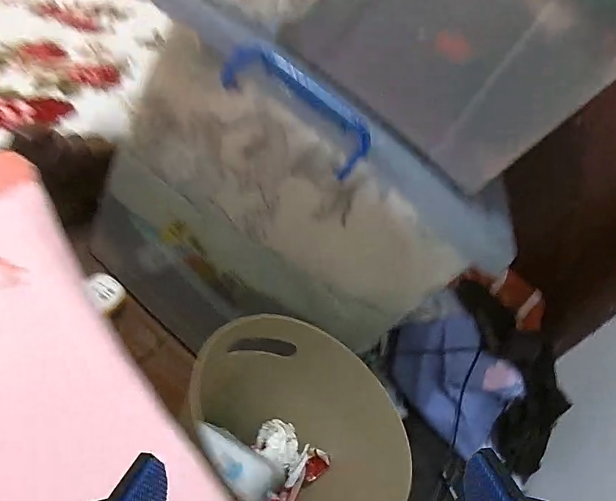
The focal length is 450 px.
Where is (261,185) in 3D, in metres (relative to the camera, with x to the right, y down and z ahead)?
(-0.047, -0.066, 0.451)

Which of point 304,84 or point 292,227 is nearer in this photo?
point 304,84

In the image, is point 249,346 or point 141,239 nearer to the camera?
point 249,346

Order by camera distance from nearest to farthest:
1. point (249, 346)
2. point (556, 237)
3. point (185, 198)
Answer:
point (249, 346)
point (185, 198)
point (556, 237)

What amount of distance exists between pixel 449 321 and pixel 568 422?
45.9 centimetres

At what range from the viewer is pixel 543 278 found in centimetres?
121.4

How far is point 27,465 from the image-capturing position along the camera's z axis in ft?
0.605

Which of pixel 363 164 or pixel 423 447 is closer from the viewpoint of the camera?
pixel 363 164

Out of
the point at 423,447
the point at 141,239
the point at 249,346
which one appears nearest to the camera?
the point at 249,346

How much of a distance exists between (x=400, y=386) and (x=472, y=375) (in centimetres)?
12.6

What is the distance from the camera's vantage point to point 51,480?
18.7 cm

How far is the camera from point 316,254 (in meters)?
0.455

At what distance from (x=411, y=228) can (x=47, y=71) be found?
0.640 meters

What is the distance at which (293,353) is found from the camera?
0.442 meters

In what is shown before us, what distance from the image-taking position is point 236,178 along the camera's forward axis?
0.459m

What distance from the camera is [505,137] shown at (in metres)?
0.426

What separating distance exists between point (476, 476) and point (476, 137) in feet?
1.331

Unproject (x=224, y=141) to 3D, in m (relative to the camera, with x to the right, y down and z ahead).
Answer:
(-0.085, -0.114, 0.450)

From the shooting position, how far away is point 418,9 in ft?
1.324

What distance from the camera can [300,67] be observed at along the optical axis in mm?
387

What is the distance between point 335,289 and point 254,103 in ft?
0.674

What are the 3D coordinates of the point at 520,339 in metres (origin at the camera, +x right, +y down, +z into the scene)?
(0.429, 0.165, 0.826)

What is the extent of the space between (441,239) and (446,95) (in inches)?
6.03
